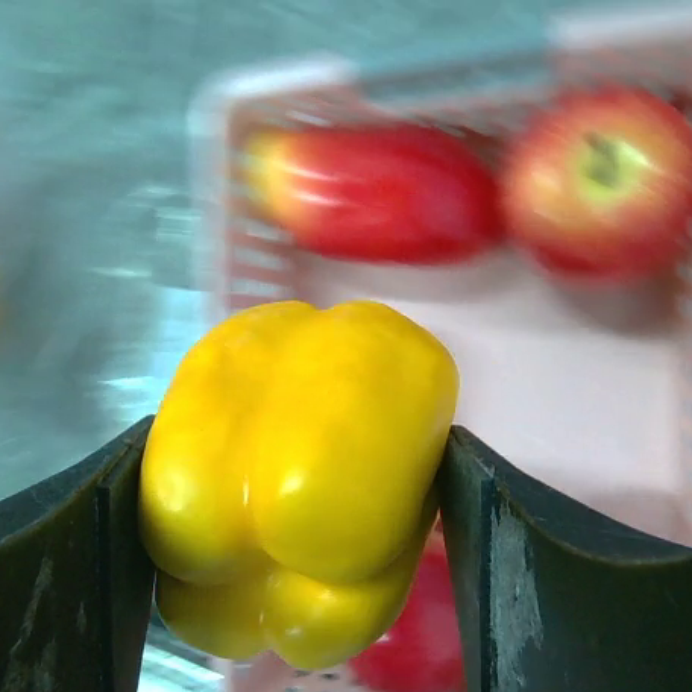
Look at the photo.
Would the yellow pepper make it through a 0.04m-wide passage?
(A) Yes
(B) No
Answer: (B) No
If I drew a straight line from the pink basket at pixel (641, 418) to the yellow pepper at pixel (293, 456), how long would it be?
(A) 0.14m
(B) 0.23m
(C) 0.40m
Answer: (B) 0.23m
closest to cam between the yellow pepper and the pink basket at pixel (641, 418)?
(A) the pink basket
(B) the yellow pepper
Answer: (B) the yellow pepper
